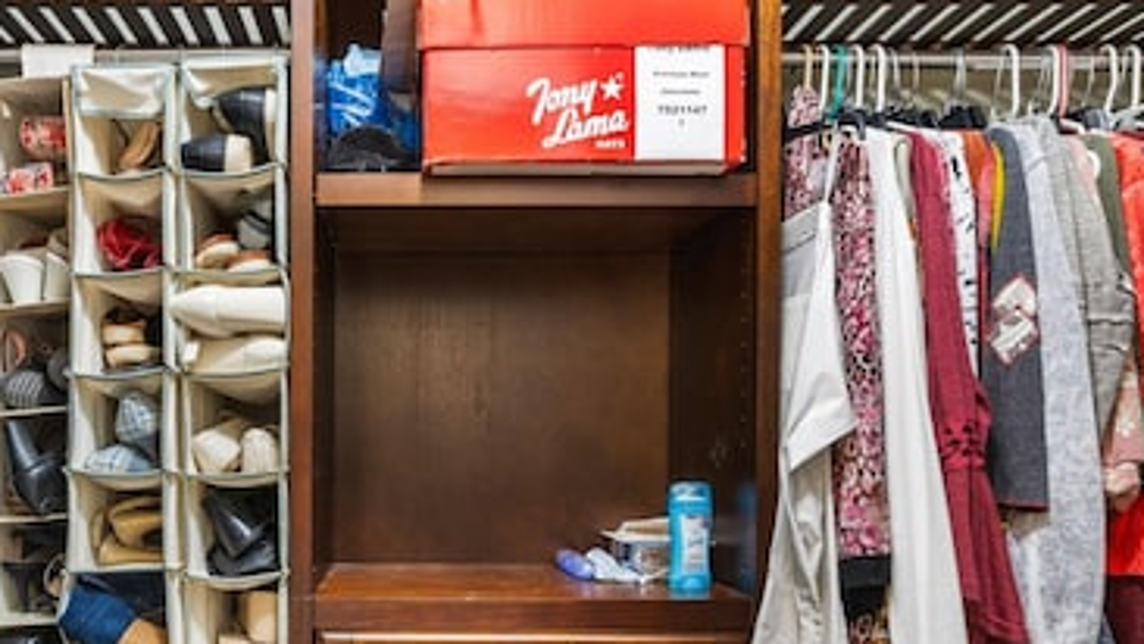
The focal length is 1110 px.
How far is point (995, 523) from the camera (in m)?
1.240
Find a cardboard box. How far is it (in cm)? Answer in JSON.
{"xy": [586, 76], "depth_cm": 126.3}
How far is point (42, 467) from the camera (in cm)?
142.0
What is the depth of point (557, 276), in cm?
165.5
